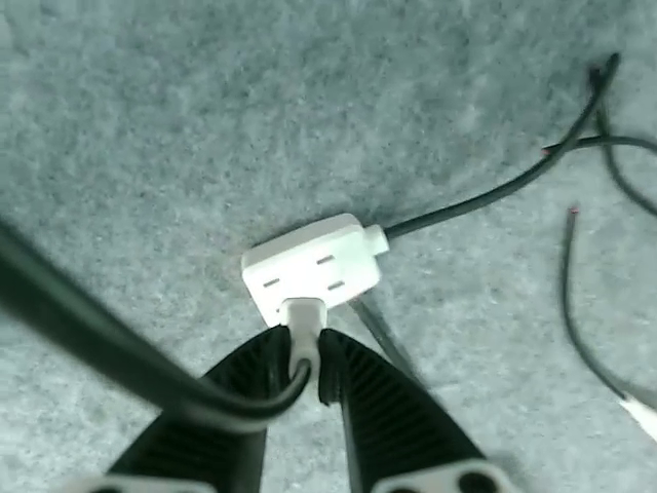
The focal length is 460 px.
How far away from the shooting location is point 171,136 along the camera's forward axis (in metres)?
0.16

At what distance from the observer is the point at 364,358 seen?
11.1 centimetres

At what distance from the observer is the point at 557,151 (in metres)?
0.19

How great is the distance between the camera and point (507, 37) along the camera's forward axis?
0.17 metres

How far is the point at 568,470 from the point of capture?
277 mm

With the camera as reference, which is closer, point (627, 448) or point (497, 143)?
point (497, 143)

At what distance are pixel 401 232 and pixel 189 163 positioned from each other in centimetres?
8.7

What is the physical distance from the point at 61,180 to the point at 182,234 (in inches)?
1.73

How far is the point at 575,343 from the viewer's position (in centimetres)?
23.8

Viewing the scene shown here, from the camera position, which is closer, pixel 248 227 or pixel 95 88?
pixel 95 88

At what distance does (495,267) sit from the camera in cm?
21.1

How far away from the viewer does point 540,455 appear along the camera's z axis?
266 mm

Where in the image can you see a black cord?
(124, 354)

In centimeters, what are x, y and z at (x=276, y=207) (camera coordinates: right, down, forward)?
(-2.5, -1.5, 18.1)

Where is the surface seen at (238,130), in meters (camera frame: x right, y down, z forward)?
(-0.037, -0.042, 0.168)

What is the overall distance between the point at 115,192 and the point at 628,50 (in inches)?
8.13

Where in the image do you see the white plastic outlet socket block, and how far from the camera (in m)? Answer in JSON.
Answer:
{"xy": [313, 269], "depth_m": 0.172}

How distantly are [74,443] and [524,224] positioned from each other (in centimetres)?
21.8

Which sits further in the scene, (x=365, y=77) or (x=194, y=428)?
(x=365, y=77)
